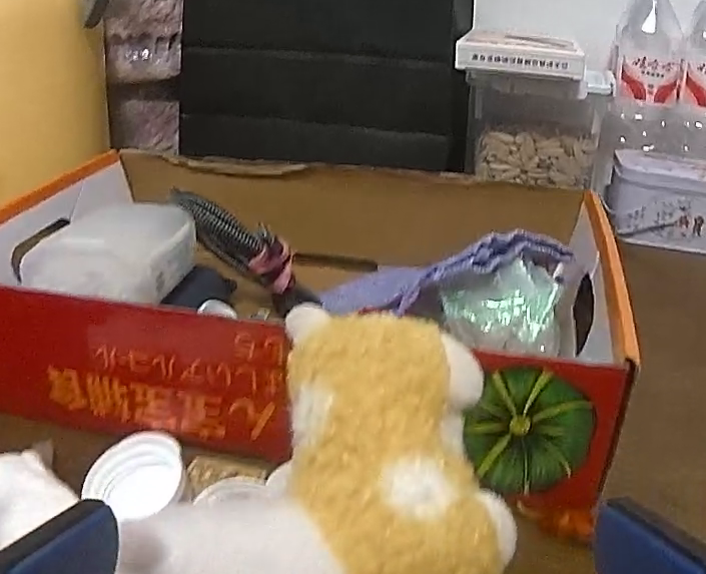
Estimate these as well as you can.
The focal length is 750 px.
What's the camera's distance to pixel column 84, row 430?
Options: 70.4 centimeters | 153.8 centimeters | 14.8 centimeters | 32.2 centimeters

32.2 centimeters

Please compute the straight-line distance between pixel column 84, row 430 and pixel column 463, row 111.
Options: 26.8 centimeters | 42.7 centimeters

42.7 centimeters

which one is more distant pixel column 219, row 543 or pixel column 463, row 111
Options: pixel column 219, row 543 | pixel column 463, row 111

pixel column 463, row 111

